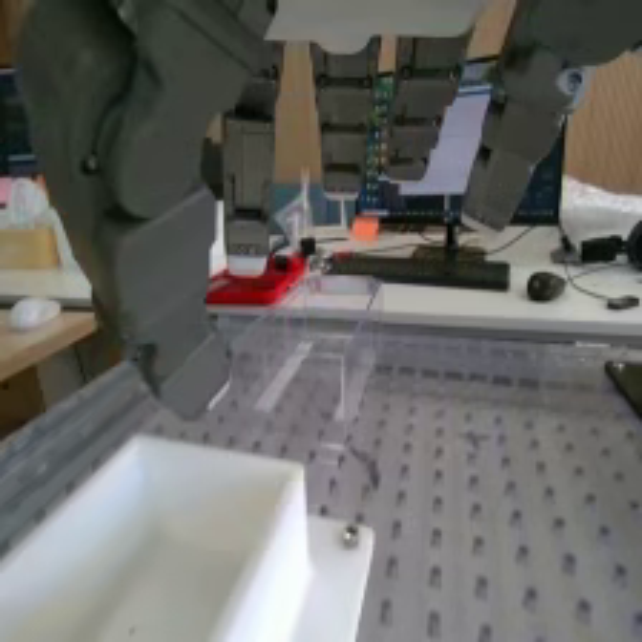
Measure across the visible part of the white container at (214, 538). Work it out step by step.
Real size: about 17.2 cm
Endpoints: (27, 538), (371, 538)
Size in the image = 371 - 27 = 344 px
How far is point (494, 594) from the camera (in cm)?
20.6
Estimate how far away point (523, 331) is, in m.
0.719
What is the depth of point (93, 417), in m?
0.370
